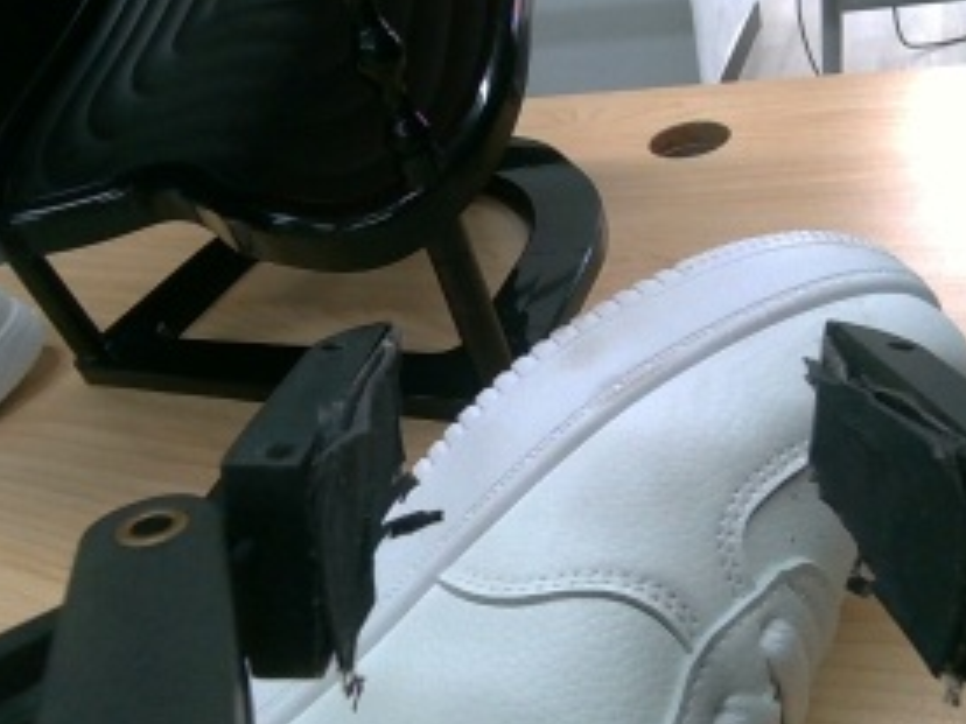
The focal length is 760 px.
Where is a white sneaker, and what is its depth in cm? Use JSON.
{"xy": [607, 610], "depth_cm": 12.9}
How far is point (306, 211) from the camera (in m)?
0.263
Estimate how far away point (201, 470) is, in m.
0.331
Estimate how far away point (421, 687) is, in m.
0.133
